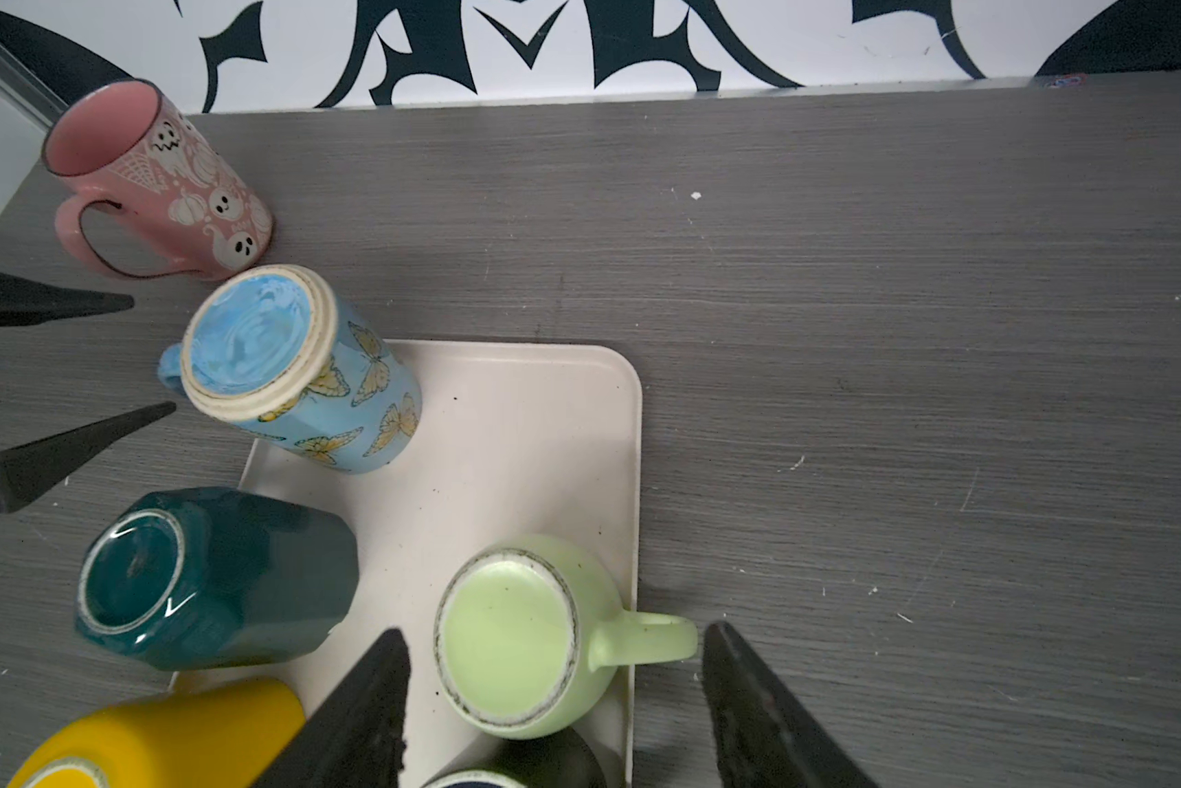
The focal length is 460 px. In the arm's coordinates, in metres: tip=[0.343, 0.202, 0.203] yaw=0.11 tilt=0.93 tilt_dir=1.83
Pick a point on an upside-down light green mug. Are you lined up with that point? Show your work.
Upside-down light green mug: at (513, 634)
Going straight down, the gripper lands at: (599, 632)
Error right in the image ≈ -0.032 m
Error up in the image ≈ 0.000 m
Image right, in the arm's axes = (cos(yaw), sin(yaw)) = (cos(0.11), sin(0.11)) = (0.994, 0.110)
Image up, in the arm's axes = (-sin(yaw), cos(yaw)) = (-0.110, 0.994)
Move = error right · image right + error up · image up = -0.032 · (0.994, 0.110) + 0.000 · (-0.110, 0.994) = (-0.032, -0.004) m
New position = tip + move = (0.343, 0.202) + (-0.032, -0.004) = (0.311, 0.198) m
Length of the move = √((-0.032)² + (-0.004)²) = 0.032 m
Lined up (within 0.02 m)? 0.032 ≥ 0.02, so no
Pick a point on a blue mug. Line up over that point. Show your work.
Blue mug: at (300, 370)
Going straight down, the gripper lands at: (599, 632)
Error right in the image ≈ -0.137 m
Error up in the image ≈ 0.106 m
Image right, in the arm's axes = (cos(yaw), sin(yaw)) = (cos(0.11), sin(0.11)) = (0.994, 0.110)
Image up, in the arm's axes = (-sin(yaw), cos(yaw)) = (-0.110, 0.994)
Move = error right · image right + error up · image up = -0.137 · (0.994, 0.110) + 0.106 · (-0.110, 0.994) = (-0.148, 0.090) m
New position = tip + move = (0.343, 0.202) + (-0.148, 0.090) = (0.195, 0.292) m
Length of the move = √((-0.148)² + 0.090²) = 0.173 m
Already lined up (within 0.02 m)? 0.173 ≥ 0.02, so no
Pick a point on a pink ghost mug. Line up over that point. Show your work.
Pink ghost mug: at (157, 177)
Going straight down, the gripper lands at: (599, 632)
Error right in the image ≈ -0.295 m
Error up in the image ≈ 0.265 m
Image right, in the arm's axes = (cos(yaw), sin(yaw)) = (cos(0.11), sin(0.11)) = (0.994, 0.110)
Image up, in the arm's axes = (-sin(yaw), cos(yaw)) = (-0.110, 0.994)
Move = error right · image right + error up · image up = -0.295 · (0.994, 0.110) + 0.265 · (-0.110, 0.994) = (-0.322, 0.231) m
New position = tip + move = (0.343, 0.202) + (-0.322, 0.231) = (0.021, 0.433) m
Length of the move = √((-0.322)² + 0.231²) = 0.396 m
Already lined up (within 0.02 m)? 0.396 ≥ 0.02, so no
